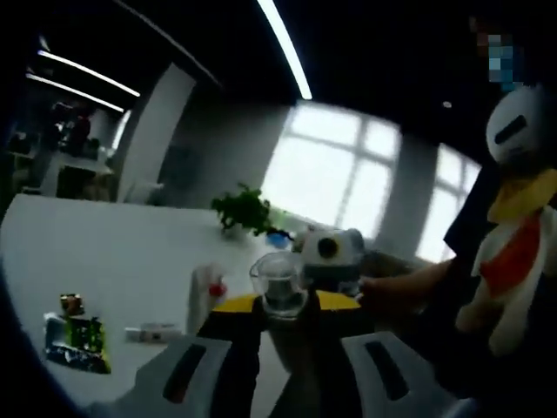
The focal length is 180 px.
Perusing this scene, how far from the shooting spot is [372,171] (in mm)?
2361

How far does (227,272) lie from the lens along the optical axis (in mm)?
672

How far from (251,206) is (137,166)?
7.700 feet

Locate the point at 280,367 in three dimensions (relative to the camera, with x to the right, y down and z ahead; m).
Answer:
(-0.005, 0.339, 0.289)

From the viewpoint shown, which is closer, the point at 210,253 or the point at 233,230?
the point at 210,253

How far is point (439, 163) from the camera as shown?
2.010 meters

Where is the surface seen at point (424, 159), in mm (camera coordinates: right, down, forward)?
(2102, -723, 2093)

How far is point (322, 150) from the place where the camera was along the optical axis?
8.408ft

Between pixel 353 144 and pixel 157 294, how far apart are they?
2.730 meters

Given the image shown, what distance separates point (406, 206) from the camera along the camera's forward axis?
2179mm

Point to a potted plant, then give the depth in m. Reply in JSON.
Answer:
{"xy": [241, 211], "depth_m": 1.068}

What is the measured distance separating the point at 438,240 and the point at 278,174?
8.727 ft

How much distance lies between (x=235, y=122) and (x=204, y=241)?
2697 mm

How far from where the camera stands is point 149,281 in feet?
1.297

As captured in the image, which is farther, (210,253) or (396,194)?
(396,194)

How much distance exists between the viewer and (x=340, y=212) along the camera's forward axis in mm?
2475

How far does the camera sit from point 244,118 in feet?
9.532

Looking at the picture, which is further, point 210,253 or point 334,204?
point 334,204
